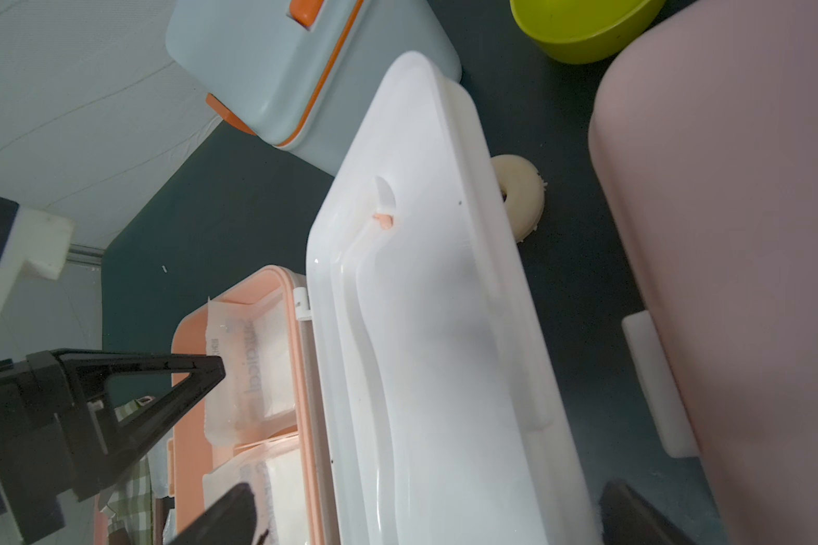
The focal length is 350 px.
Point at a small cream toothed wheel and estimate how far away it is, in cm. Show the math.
Location: (521, 185)
Endpoints: (512, 155), (534, 229)
Size in pixels = √((534 - 512)² + (229 - 155)²) = 77 px
Physical size ≈ 5.6 cm
Distance = focal length × physical size / size in pixels = 350 × 5.6 / 77 = 25.5 cm
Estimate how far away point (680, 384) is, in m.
0.11
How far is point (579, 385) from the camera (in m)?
0.26
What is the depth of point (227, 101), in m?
0.26
